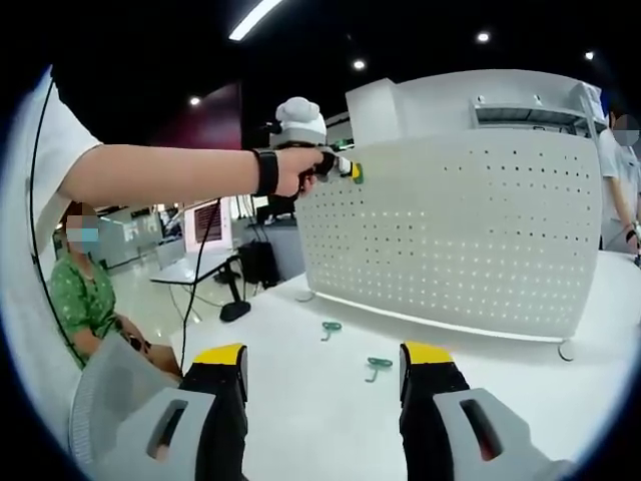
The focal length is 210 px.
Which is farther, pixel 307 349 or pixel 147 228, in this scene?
pixel 147 228

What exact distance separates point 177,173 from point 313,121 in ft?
0.648

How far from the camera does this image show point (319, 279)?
0.587m

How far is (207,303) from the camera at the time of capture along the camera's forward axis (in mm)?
2441

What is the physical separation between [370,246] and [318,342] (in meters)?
0.228

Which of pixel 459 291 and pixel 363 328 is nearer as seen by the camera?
pixel 459 291

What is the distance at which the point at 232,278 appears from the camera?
36.90 inches

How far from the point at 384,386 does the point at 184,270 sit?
76.7cm

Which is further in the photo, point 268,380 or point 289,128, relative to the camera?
point 268,380

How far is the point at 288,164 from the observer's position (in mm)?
247

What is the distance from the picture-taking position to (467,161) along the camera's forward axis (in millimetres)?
263

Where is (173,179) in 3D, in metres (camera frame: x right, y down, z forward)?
(-0.154, -0.070, 0.169)

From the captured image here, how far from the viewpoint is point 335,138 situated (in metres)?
3.664

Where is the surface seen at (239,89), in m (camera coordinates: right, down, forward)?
(-0.292, -0.550, 0.540)

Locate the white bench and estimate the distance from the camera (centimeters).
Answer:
(300, 401), 25.9 centimeters

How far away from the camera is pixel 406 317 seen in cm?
42.7

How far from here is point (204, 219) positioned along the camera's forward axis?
0.818m

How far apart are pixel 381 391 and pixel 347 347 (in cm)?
12.8
